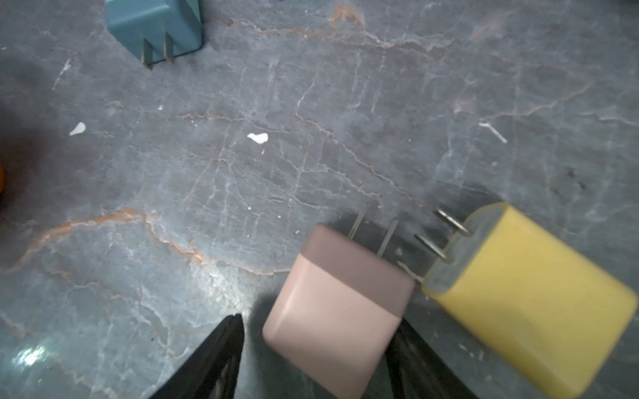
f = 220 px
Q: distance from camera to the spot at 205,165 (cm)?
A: 12.3 cm
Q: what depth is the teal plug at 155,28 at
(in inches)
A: 4.7 in
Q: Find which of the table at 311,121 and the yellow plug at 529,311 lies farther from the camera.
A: The table
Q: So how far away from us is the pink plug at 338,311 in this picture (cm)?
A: 7.7 cm
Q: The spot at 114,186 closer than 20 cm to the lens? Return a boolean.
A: True
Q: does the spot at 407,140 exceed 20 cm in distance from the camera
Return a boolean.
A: False
